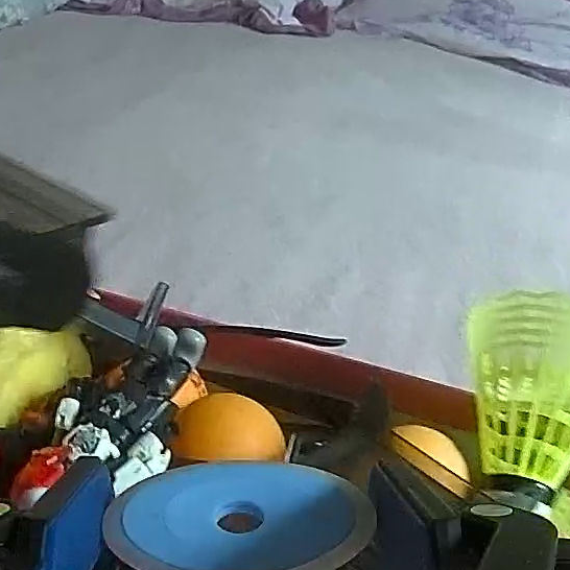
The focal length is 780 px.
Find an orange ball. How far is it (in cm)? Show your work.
Position in the image: (223, 427)
Edge pixels: (176, 426), (280, 426)
Span in pixels = 280 - 176 = 104 px
True span ~ 3.2 cm
Depth = focal length * true span / span in pixels = 780 * 3.2 / 104 = 24.0 cm
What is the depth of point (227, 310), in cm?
49.5
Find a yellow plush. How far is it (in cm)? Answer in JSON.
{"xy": [21, 365], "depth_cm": 22.6}
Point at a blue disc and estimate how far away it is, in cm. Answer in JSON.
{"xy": [207, 526], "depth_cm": 13.4}
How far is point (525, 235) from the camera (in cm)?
65.4
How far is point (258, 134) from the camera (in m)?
0.80
